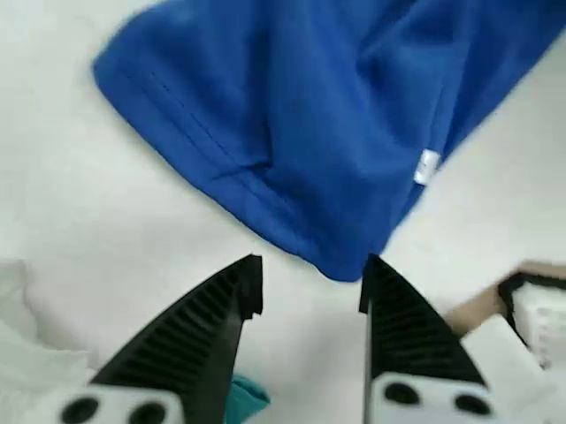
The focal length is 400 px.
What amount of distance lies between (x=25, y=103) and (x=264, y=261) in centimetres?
13.2

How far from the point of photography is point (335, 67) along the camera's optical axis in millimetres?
161

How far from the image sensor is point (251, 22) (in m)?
0.159

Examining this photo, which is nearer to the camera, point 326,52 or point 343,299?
point 326,52

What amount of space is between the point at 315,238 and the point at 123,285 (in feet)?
0.347

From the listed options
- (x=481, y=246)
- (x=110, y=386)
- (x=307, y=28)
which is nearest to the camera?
(x=110, y=386)

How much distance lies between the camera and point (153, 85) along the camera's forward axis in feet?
0.560

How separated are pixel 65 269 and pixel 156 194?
68 mm

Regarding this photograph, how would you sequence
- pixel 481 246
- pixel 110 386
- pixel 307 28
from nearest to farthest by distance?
pixel 110 386, pixel 307 28, pixel 481 246

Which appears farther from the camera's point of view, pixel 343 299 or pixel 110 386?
pixel 343 299

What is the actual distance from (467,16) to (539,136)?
2.50 inches

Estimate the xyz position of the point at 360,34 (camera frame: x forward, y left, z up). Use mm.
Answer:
(161, -31, 72)

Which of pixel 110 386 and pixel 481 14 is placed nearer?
pixel 110 386

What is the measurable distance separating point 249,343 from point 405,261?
0.322 feet

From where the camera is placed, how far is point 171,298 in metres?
0.217

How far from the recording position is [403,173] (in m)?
0.176

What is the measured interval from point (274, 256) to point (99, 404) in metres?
0.136

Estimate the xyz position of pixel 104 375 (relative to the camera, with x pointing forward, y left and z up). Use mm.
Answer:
(81, 36, -33)

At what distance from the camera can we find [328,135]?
169mm

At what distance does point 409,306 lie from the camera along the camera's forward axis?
102 mm

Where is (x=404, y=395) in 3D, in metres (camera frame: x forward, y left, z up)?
(0.077, -0.024, -0.035)

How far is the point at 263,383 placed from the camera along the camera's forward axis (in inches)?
9.47

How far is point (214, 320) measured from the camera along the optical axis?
10.1 centimetres
